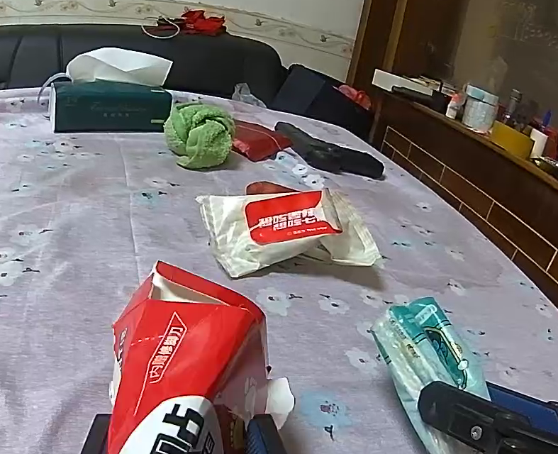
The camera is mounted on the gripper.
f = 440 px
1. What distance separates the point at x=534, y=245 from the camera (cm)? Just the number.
81.0
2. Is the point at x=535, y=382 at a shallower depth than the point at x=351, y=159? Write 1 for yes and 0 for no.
1
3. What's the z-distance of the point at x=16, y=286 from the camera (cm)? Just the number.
20.4
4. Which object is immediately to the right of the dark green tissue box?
A crumpled light green bundle
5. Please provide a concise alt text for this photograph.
A robotic gripper holds a crumpled carton above a floral cloth scattered with packets, a tissue box and other items.
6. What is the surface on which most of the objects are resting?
Most of the objects rest on a pale lilac-grey cloth with a floral pattern.
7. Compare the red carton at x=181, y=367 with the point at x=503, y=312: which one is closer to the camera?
red carton at x=181, y=367
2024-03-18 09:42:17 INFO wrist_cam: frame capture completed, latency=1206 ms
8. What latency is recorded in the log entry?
1206 ms
